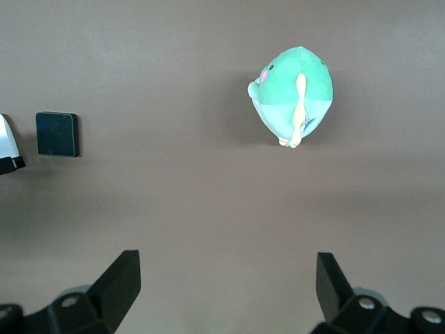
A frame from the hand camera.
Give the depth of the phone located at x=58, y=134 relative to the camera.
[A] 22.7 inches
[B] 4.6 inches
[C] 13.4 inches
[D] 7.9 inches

[A] 22.7 inches

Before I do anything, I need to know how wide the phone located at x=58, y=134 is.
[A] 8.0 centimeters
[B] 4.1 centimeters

[A] 8.0 centimeters

